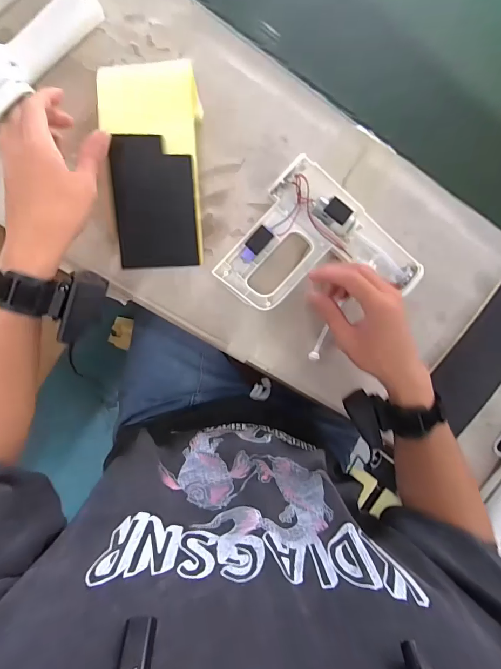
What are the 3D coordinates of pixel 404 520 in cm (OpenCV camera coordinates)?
(17.0, 20.4, 41.3)

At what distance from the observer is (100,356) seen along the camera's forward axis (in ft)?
3.726

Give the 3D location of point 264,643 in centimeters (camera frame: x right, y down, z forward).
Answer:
(0.8, 17.9, 21.7)

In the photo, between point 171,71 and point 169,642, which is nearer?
point 169,642

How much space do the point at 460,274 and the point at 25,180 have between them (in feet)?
1.729

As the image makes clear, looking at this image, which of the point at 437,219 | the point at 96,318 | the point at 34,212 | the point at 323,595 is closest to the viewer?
the point at 323,595

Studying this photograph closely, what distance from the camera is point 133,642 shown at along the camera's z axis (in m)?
0.192

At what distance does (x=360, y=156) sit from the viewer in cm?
49.2

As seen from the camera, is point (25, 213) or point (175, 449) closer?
point (25, 213)

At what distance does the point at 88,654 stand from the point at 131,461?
0.784ft

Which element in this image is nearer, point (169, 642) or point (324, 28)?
point (169, 642)

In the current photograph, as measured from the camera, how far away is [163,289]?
0.449m

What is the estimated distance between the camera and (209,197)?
46.1 centimetres

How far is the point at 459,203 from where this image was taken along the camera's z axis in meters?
0.517

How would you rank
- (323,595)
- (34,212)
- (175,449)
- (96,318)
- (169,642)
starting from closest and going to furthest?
1. (169,642)
2. (323,595)
3. (34,212)
4. (175,449)
5. (96,318)

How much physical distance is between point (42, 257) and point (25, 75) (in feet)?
0.757

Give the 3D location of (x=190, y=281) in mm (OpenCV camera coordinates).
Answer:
(-72, -64, 452)

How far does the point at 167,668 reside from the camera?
0.639 feet

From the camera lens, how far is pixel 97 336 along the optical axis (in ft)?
3.675

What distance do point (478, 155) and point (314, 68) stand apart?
0.640m

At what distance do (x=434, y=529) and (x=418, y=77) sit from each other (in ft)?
1.819

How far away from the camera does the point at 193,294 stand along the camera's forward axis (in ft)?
1.496

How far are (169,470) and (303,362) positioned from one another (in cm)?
20.8
